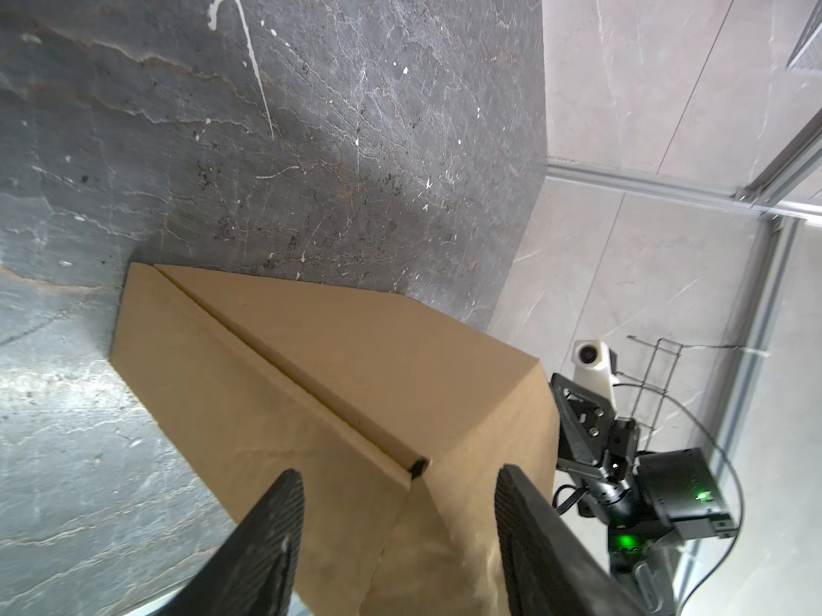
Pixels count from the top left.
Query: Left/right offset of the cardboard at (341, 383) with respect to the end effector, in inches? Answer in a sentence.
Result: The side offset from the fingertips to the cardboard at (341, 383) works out to 0.8in left.
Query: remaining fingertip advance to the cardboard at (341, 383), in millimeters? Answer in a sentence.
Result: The forward distance from the fingertips along the approach axis to the cardboard at (341, 383) is 32mm.
